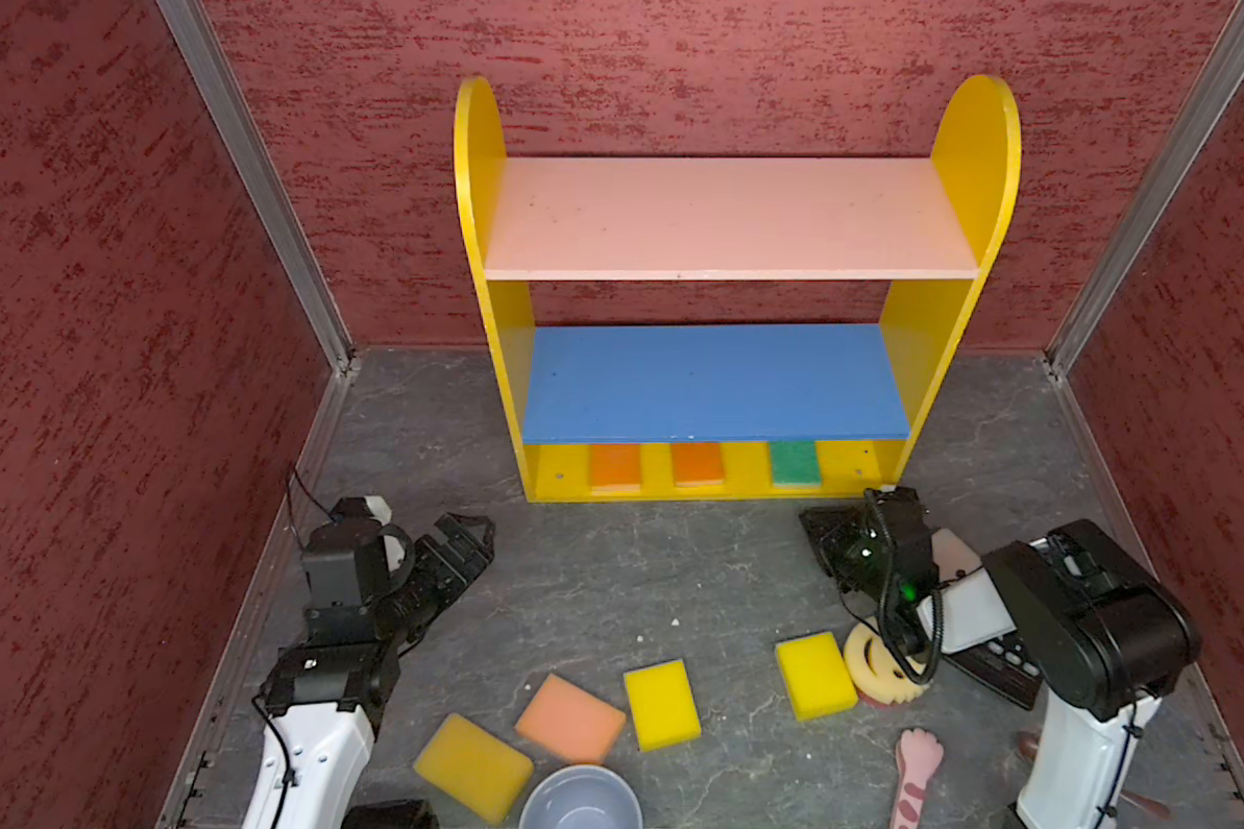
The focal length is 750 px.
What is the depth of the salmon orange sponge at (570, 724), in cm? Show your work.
True size ≈ 11.0 cm
Endpoints: (527, 699), (613, 748)
Size in the image = √((613 - 527)² + (748 - 699)²) = 99 px
Depth = focal length × true size / size in the image = 750 × 11.0 / 99 = 83.3 cm
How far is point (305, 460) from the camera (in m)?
1.153
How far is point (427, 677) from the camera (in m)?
0.895
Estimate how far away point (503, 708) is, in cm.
86.8
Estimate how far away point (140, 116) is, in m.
0.802
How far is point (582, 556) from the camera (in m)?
0.999
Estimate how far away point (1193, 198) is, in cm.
98.0
